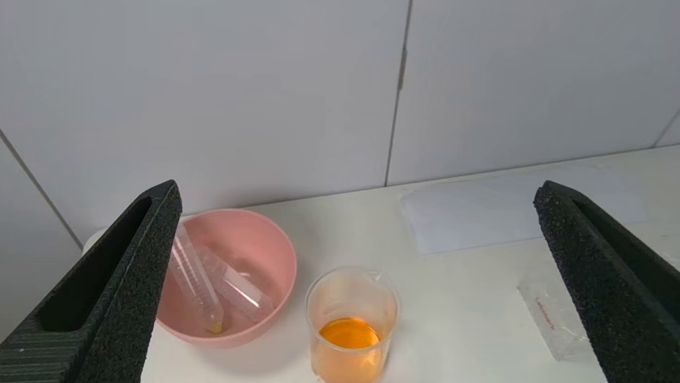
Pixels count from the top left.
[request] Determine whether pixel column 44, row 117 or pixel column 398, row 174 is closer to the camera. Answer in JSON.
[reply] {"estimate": "pixel column 44, row 117"}
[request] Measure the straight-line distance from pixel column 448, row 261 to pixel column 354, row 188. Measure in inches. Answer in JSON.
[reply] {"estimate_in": 6.0}
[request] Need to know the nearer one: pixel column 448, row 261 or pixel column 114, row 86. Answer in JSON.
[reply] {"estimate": "pixel column 114, row 86"}
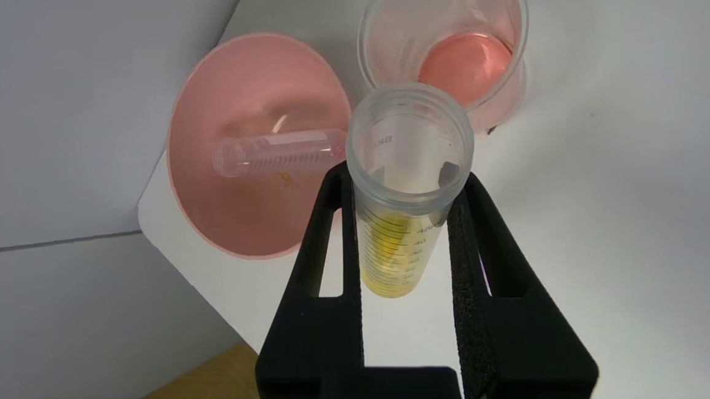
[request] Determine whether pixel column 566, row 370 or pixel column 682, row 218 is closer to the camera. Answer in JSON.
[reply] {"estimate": "pixel column 566, row 370"}
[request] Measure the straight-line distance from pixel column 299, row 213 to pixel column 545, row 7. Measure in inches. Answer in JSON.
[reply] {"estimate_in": 9.1}
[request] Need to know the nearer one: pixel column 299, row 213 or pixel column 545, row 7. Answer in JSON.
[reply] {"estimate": "pixel column 545, row 7"}
